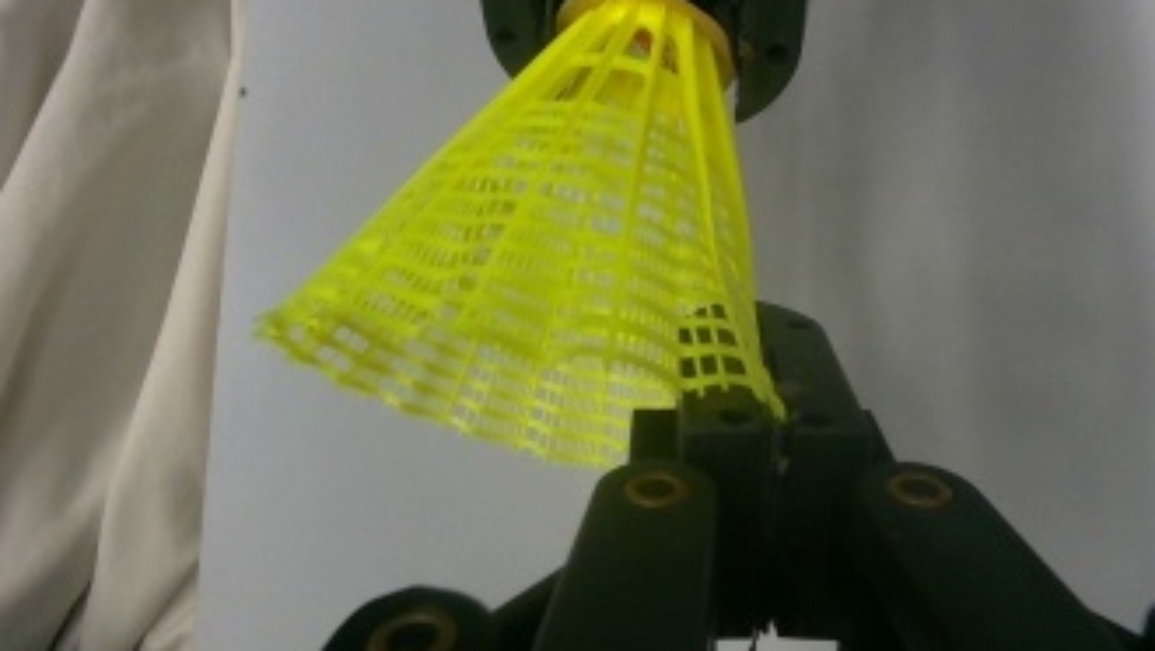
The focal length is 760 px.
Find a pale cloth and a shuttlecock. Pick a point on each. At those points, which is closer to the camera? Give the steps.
Pale cloth: at (82, 1), depth ≈ 21.3 cm
Shuttlecock: at (530, 302), depth ≈ 7.8 cm
Comparison: 7.8 < 21.3
Closer: shuttlecock
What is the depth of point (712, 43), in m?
0.083
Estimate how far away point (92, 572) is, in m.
0.229
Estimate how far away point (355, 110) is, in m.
0.208
